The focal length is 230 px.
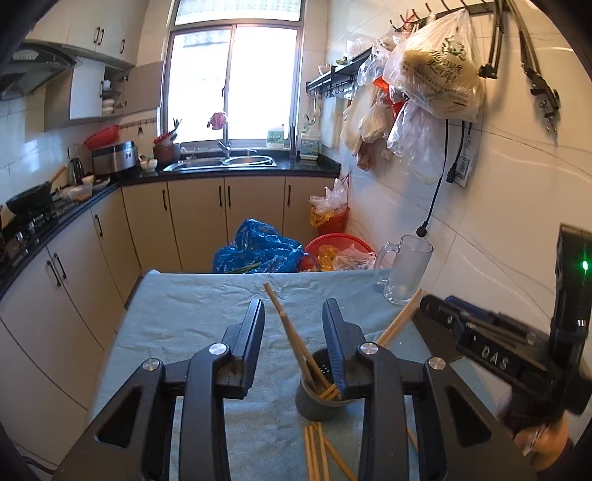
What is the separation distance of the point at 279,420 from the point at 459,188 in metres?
0.680

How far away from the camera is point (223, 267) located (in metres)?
0.780

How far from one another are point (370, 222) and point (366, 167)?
26.0 cm

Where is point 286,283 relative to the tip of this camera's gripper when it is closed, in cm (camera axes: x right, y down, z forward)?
(-1.7, 5.2, 40.2)

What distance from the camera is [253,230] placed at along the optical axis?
904 millimetres

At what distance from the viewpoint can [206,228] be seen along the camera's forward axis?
4.585 feet

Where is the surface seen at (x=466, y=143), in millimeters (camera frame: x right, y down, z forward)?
(467, -279, 437)

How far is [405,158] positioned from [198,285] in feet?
2.162

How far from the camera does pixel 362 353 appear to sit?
0.077 meters

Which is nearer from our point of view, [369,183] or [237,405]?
[237,405]

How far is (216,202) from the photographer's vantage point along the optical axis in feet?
4.368

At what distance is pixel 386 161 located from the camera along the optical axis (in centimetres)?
85.8

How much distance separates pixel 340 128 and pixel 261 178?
61.2 cm

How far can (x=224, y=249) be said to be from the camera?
800 mm

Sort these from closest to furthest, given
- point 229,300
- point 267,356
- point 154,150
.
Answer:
point 267,356
point 229,300
point 154,150

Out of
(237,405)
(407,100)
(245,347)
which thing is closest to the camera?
(245,347)

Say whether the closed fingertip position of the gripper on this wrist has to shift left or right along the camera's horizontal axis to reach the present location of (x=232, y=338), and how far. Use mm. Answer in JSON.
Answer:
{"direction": "left", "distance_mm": 27}

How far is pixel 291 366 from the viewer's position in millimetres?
343

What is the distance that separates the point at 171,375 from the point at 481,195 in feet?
2.169

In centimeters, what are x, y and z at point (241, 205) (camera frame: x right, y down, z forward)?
(-32.4, -25.3, 137.3)

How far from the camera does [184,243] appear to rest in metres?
1.423

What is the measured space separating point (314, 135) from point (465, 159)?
4.382 ft

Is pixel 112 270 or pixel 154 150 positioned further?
pixel 154 150

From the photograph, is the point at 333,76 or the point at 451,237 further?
the point at 333,76

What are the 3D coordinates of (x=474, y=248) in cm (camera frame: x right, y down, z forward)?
(47.7, 0.6, 46.1)

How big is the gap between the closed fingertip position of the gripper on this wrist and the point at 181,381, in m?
0.078

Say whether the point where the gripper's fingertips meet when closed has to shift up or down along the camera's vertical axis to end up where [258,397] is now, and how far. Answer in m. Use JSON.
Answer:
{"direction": "down", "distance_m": 0.194}
